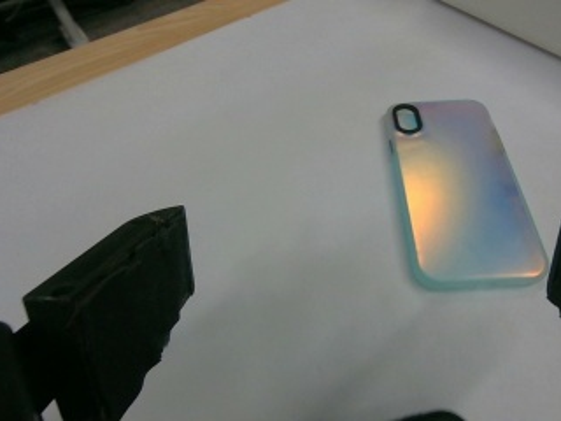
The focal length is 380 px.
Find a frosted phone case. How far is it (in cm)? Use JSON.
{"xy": [475, 249], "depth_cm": 22.0}
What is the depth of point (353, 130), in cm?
27.8
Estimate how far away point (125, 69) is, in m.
0.319
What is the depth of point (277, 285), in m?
0.207
